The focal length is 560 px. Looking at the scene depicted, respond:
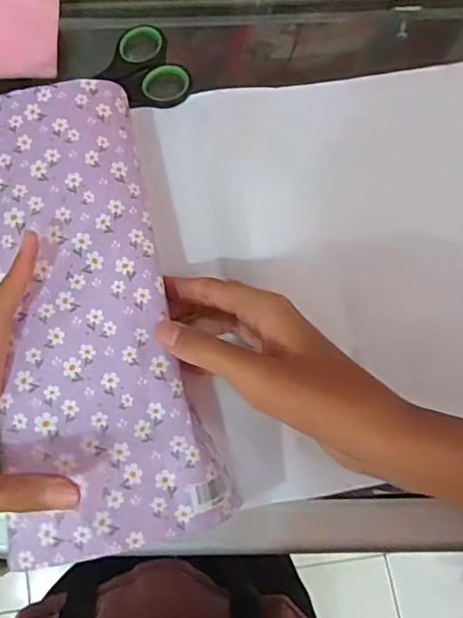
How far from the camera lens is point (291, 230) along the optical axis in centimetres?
37.4

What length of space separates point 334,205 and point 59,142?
185 millimetres

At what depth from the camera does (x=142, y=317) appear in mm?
293

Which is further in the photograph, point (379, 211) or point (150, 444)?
point (379, 211)

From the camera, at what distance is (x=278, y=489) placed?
32.6cm

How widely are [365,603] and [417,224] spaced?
1.16 metres

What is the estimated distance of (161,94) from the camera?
0.37 metres

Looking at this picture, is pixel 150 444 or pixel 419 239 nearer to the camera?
pixel 150 444

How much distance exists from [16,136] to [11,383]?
138mm

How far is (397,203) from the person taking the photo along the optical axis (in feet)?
1.31

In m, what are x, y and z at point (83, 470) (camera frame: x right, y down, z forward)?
(-0.074, 0.079, 0.270)

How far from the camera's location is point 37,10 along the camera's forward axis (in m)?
0.35

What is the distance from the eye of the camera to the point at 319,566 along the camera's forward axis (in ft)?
4.29

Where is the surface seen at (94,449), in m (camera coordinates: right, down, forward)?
(-0.070, 0.069, 0.274)

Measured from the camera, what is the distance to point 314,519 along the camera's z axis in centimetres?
35.0

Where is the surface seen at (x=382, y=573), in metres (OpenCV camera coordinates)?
(0.305, 0.568, 1.328)

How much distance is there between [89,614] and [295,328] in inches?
13.07

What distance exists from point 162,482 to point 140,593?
0.834 ft

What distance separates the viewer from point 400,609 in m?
1.32

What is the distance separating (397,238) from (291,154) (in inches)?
3.45
